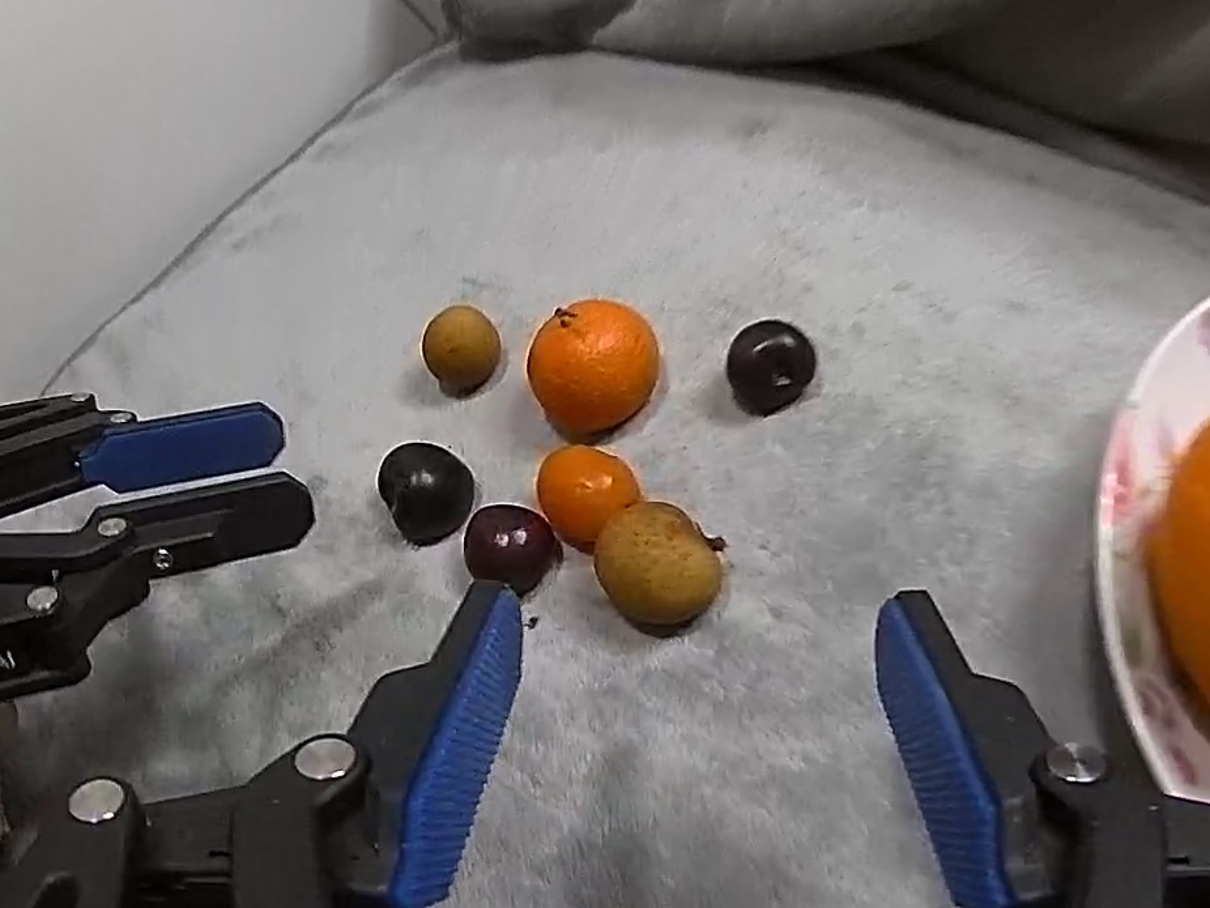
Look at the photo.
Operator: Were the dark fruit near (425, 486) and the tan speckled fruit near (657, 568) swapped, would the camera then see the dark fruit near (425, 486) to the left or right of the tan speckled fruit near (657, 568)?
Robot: right
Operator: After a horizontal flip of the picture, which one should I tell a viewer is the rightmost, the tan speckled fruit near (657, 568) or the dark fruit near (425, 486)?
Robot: the dark fruit
